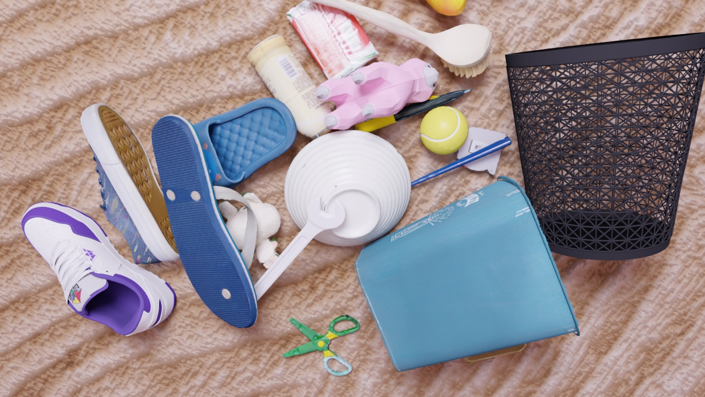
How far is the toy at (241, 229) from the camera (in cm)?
71.3
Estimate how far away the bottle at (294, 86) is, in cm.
68.3
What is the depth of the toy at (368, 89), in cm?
66.1
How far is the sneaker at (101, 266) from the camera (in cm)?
68.8
